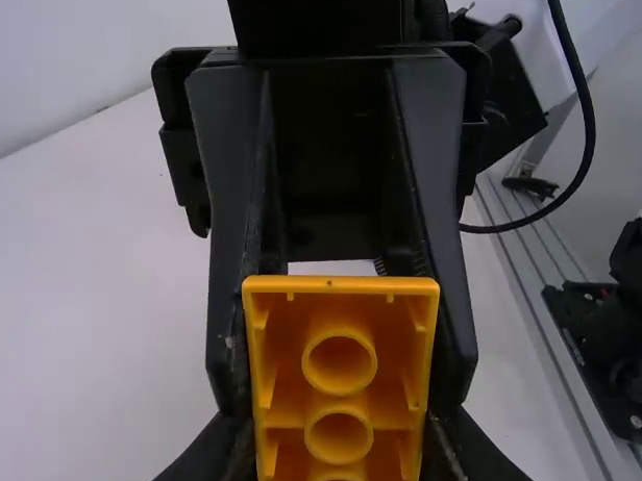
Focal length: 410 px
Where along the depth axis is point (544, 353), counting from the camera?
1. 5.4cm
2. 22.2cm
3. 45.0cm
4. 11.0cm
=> 3.
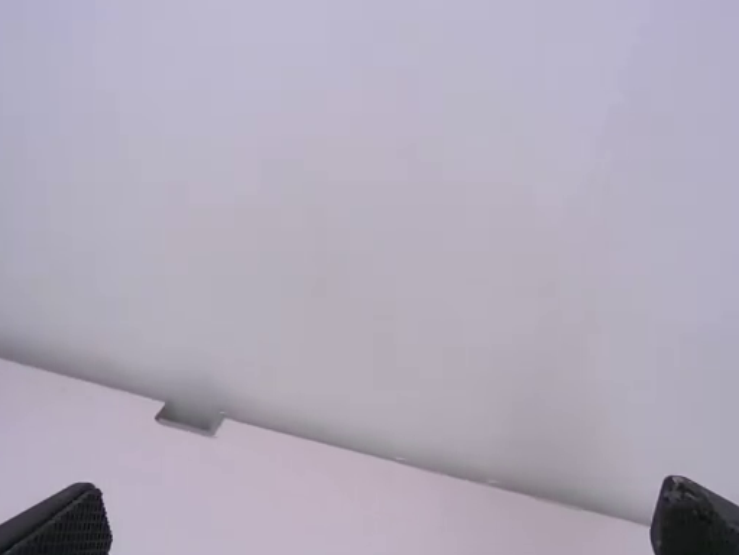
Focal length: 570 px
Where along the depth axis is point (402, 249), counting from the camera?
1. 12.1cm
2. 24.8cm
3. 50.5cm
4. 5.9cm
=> 3.
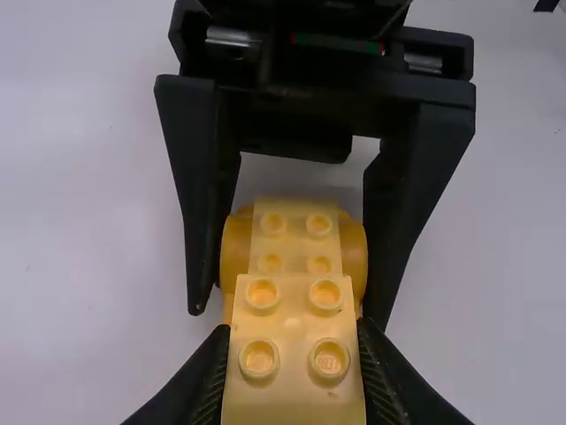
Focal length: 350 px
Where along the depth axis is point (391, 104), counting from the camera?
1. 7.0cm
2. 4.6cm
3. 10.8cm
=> 3.
